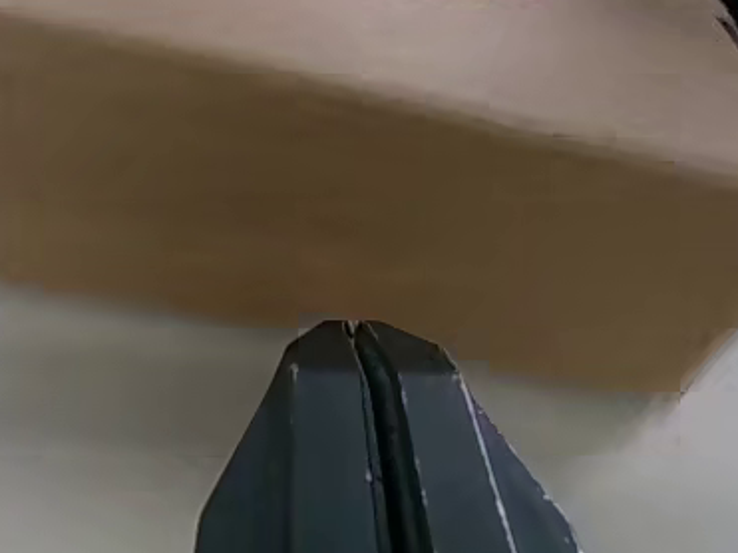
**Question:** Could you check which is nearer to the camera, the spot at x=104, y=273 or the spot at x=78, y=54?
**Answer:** The spot at x=78, y=54

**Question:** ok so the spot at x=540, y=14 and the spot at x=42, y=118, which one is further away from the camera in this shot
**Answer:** The spot at x=540, y=14

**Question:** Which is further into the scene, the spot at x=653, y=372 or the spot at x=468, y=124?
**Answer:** The spot at x=653, y=372

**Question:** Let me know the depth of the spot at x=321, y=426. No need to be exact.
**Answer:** 7 cm

